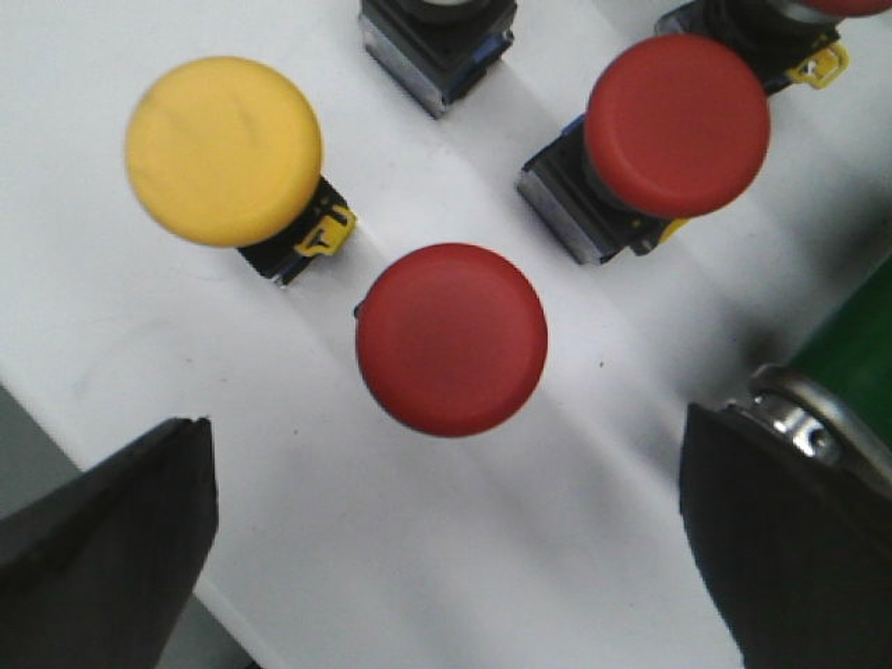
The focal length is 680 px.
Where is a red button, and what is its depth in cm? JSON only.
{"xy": [450, 333], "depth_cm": 13.4}
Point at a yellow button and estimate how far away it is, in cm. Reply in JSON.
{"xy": [225, 138], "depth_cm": 13.4}
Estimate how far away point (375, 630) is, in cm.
19.9
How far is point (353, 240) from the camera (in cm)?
20.7
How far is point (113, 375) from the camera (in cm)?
19.9
